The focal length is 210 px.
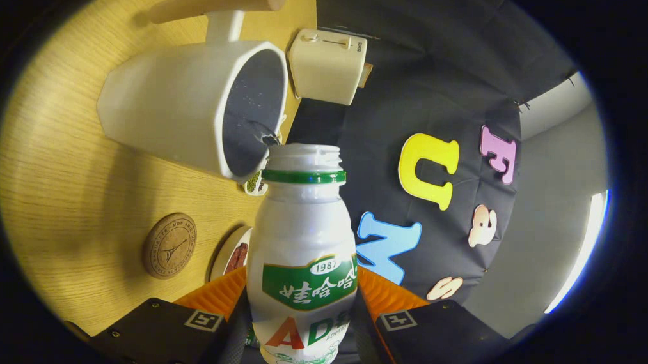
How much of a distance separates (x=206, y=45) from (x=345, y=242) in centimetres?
14.0

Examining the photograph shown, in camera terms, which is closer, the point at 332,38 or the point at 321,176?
the point at 321,176

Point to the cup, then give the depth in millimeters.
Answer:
(191, 104), 69 millimeters

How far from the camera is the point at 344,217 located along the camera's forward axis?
9.5 cm

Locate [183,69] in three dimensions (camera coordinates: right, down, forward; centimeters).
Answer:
(-6.5, -6.3, 7.0)

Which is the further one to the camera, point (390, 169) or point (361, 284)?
point (390, 169)

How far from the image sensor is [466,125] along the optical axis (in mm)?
892

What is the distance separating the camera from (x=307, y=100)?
0.82 m

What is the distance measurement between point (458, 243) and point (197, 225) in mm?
1044

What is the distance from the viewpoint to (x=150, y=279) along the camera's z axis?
158 millimetres

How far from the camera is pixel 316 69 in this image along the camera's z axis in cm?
43.3

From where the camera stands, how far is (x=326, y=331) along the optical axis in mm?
86

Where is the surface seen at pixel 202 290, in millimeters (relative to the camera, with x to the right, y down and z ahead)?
(-65, 69, 86)

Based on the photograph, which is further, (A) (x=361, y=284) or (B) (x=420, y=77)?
(B) (x=420, y=77)

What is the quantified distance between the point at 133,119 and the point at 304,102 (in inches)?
31.78

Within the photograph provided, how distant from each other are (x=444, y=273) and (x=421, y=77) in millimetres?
1126

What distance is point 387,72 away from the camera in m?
0.87

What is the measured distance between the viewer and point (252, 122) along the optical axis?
0.14m
